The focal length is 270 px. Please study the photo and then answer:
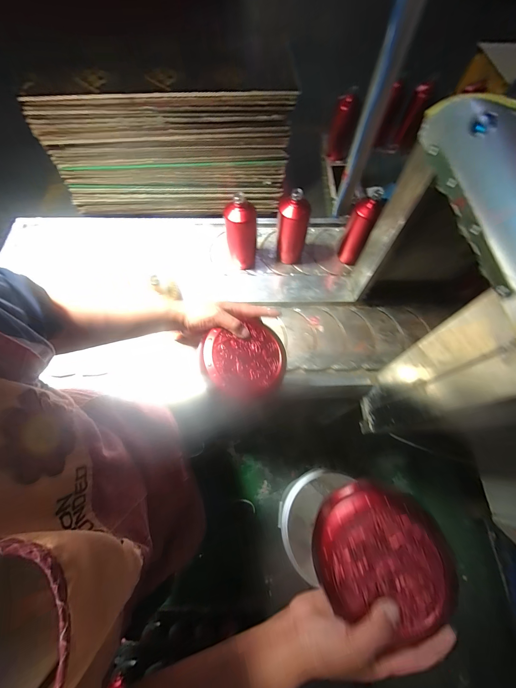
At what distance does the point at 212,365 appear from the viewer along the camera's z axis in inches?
15.59

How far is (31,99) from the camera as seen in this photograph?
3.622 feet

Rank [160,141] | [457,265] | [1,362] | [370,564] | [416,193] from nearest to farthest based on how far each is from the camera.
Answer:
[1,362], [370,564], [416,193], [457,265], [160,141]

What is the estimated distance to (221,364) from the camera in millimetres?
399

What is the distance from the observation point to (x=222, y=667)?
10.97 inches

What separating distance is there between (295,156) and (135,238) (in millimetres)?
1492

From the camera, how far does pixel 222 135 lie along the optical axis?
51.48 inches

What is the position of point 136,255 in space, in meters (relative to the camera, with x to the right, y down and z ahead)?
(-0.417, -0.303, 0.939)

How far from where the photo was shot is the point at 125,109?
116.6 cm

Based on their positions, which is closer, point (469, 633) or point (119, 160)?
point (469, 633)

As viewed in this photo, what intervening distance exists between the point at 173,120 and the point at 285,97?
508mm

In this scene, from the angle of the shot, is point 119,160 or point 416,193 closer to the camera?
point 416,193

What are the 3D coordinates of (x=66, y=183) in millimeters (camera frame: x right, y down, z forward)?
(-1026, -862, 1468)

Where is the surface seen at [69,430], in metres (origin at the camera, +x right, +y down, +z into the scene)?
(-0.157, 0.072, 0.228)

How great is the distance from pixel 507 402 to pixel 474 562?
36.10 inches

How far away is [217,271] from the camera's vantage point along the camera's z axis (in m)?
0.905

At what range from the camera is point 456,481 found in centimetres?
118.3

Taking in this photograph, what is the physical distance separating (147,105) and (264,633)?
1662mm

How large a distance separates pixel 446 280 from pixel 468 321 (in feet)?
1.297

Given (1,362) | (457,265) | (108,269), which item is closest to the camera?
(1,362)

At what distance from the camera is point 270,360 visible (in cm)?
42.6

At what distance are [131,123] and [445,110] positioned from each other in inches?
52.74

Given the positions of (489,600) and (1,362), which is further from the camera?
(489,600)
